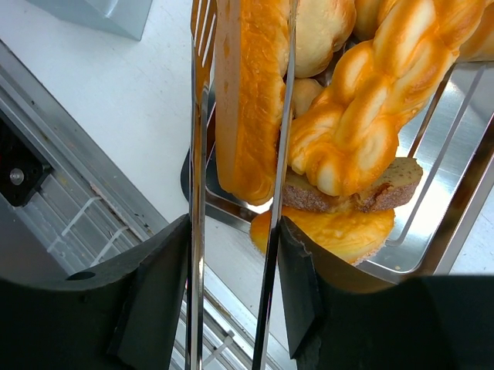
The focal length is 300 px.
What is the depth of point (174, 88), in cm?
31.2
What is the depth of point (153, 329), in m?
0.089
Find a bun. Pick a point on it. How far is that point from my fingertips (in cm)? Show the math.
Where the fingertips would meet: pixel (234, 223), depth ≈ 14.9 cm
Bun: pixel (343, 142), depth ≈ 19.7 cm
Ahead = object depth - fingertip depth = 19.7 - 14.9 = 4.8 cm
Right of the fingertips ≈ 6.9 cm
Down from the fingertips ≈ -4.7 cm
Distance = √(ahead² + right² + down²) = √(4.8² + 6.9² + (-4.7)²) = 9.6 cm
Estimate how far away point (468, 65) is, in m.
0.253
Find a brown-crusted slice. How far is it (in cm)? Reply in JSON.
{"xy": [394, 189], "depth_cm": 20.4}
